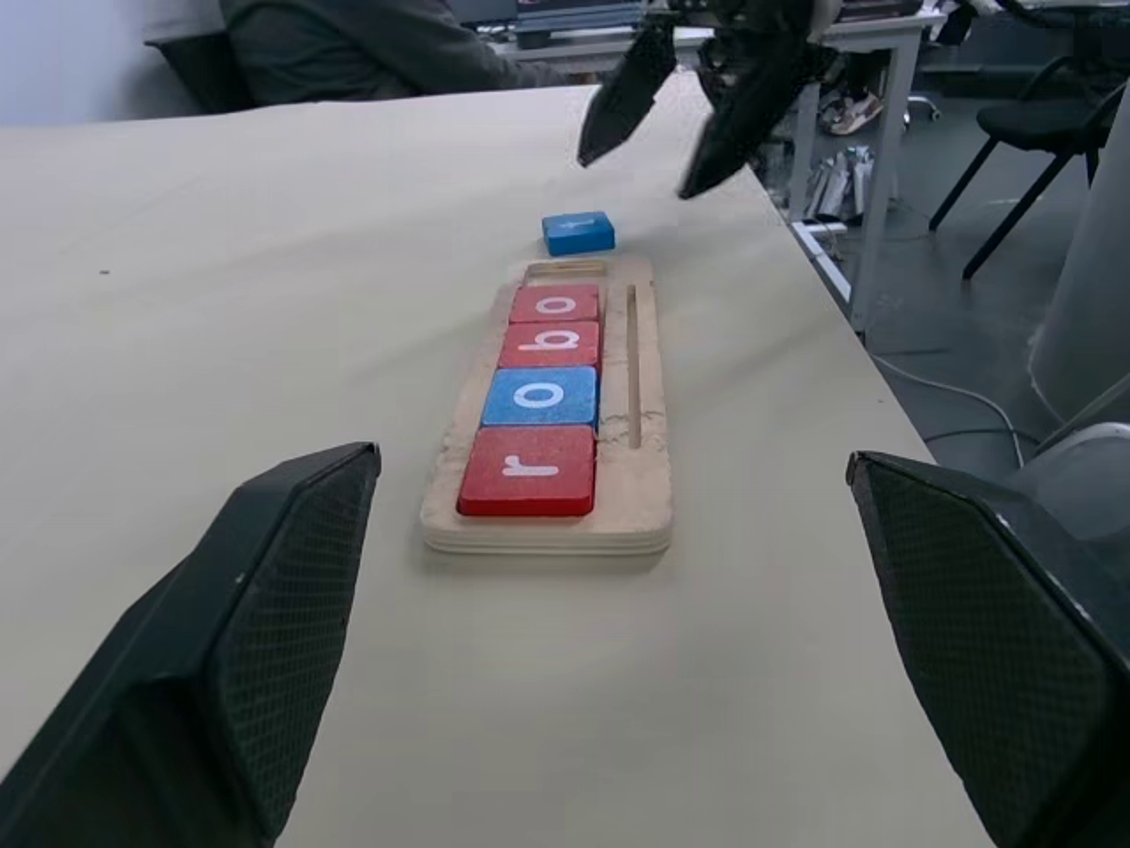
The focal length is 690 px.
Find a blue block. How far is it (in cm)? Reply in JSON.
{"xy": [527, 396], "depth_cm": 18.9}
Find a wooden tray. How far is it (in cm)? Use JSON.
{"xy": [629, 520], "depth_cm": 15.3}
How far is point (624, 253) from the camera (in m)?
0.298
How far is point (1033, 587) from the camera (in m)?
0.063
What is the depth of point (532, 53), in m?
1.109
